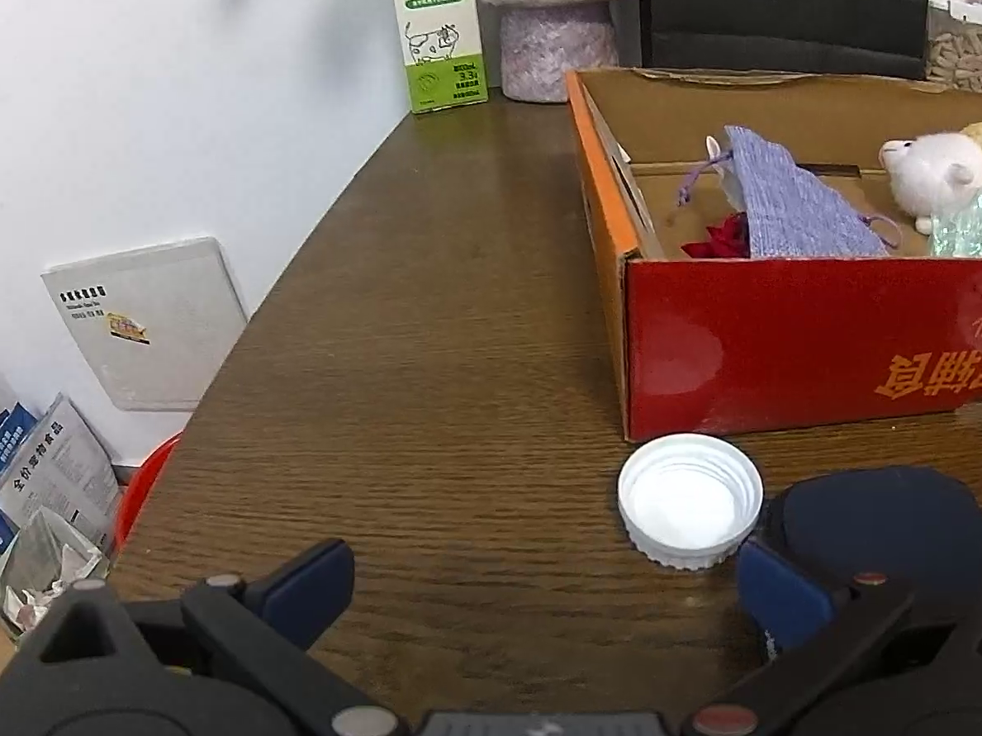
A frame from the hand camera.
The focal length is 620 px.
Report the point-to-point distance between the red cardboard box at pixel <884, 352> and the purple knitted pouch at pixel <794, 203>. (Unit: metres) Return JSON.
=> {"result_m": 0.097}
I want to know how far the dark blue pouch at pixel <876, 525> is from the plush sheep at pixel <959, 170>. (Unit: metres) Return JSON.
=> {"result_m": 0.244}
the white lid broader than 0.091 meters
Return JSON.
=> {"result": false}
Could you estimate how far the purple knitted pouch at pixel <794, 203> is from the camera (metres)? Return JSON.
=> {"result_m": 0.243}
